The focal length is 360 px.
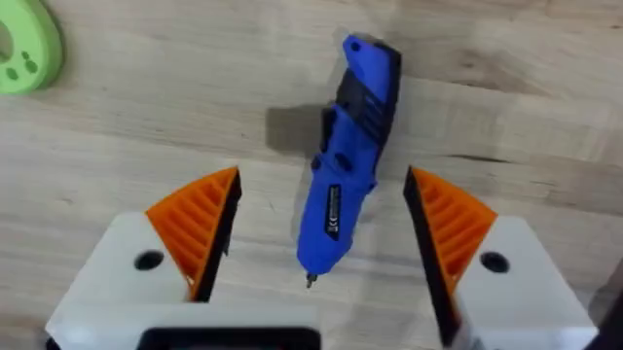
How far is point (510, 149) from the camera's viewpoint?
11.84 inches

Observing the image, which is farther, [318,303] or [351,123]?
[318,303]

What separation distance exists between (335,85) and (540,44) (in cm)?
15.8

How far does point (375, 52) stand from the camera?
0.241 metres

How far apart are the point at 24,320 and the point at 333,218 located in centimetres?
40.6

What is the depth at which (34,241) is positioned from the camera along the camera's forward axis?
376mm

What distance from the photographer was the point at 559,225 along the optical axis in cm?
32.6

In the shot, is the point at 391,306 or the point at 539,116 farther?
the point at 391,306

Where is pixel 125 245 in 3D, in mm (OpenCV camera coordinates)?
(-65, 26, 122)

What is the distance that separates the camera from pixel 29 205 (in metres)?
0.360

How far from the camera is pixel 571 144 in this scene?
0.297 metres

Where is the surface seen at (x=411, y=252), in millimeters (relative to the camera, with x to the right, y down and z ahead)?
(93, 80, 346)

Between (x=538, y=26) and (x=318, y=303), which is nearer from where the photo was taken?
(x=538, y=26)

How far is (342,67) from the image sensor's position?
11.23 inches

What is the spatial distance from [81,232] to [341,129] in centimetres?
29.6

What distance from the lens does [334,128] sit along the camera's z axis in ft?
0.879

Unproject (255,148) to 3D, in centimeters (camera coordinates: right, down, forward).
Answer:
(-5.4, -1.9, 31.9)

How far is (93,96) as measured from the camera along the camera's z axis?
0.312 meters

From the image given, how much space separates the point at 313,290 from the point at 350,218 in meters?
0.119

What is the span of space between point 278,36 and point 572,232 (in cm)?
31.7
